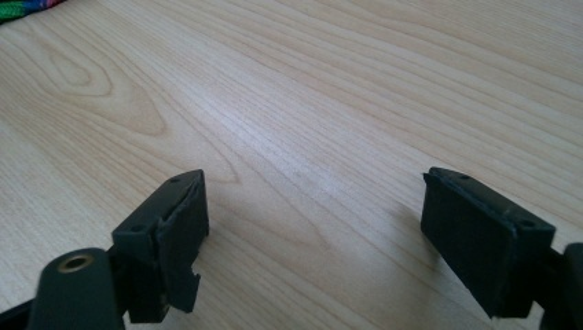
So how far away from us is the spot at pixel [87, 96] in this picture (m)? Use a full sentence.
From the viewpoint of this photo, the spot at pixel [87, 96] is 0.148 meters away.
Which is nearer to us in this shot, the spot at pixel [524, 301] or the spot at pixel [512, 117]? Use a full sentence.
Depth-wise, of the spot at pixel [524, 301] and the spot at pixel [512, 117], the nearer is the spot at pixel [524, 301].
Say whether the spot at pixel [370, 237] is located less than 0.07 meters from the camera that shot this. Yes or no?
no
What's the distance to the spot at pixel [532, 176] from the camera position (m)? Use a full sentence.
Looking through the camera, the spot at pixel [532, 176] is about 0.124 meters away.
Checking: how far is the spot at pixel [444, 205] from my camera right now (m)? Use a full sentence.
The distance between the lens and the spot at pixel [444, 205] is 0.082 meters.
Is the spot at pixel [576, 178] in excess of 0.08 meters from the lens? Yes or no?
yes
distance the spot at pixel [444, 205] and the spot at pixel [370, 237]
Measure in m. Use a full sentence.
A straight line from the spot at pixel [444, 205] to the spot at pixel [370, 237] would be 0.038 meters long.
